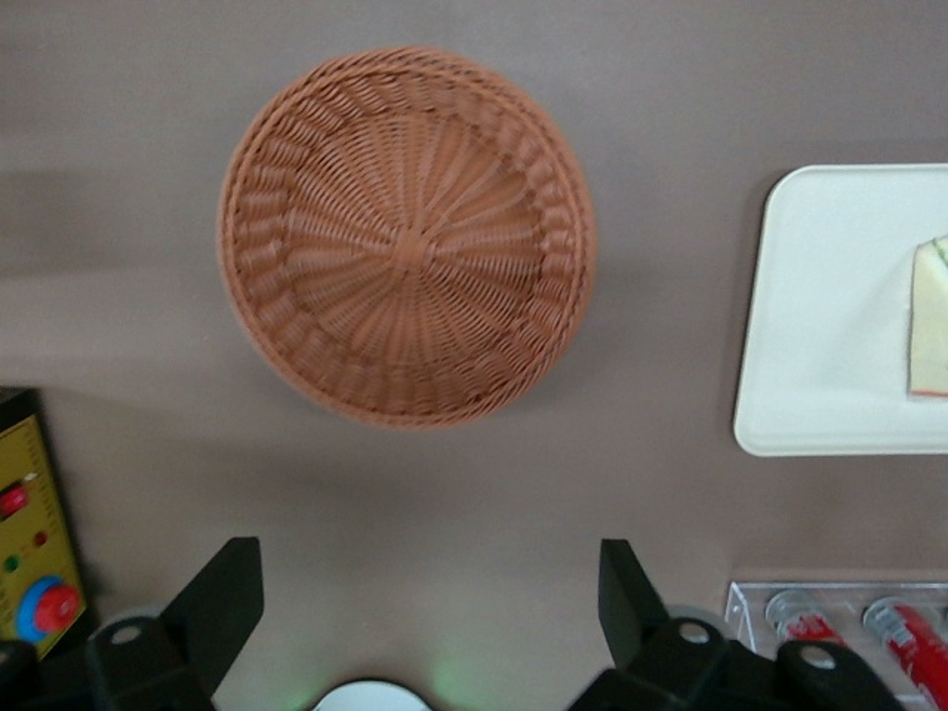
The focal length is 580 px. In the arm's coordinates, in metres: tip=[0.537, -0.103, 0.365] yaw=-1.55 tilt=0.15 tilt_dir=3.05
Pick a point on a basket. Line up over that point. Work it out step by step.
Basket: pixel (406, 245)
Where the gripper would land: (468, 299)
Offset right in the image ≈ -0.051 m
Offset up in the image ≈ 0.046 m
Image right, in the arm's axes = (cos(yaw), sin(yaw)) = (cos(-1.55), sin(-1.55)) = (0.021, -1.000)
Image up, in the arm's axes = (-sin(yaw), cos(yaw)) = (1.000, 0.021)
Move = offset right × image right + offset up × image up = -0.051 × (0.021, -1.000) + 0.046 × (1.000, 0.021) = (0.045, 0.052) m
New position = tip + move = (0.537, -0.103) + (0.045, 0.052) = (0.582, -0.051) m
Distance to move = √(0.045² + 0.052²) = 0.069 m
Lined up to begin with (within 0.02 m)? 0.069 ≥ 0.02, so no
